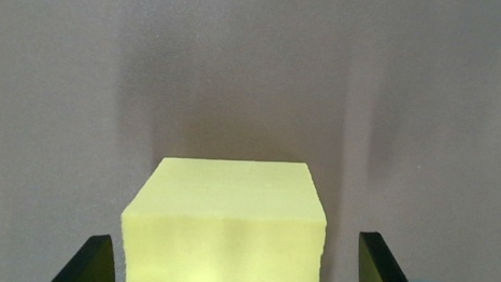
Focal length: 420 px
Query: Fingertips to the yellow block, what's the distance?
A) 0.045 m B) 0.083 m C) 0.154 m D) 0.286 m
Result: A
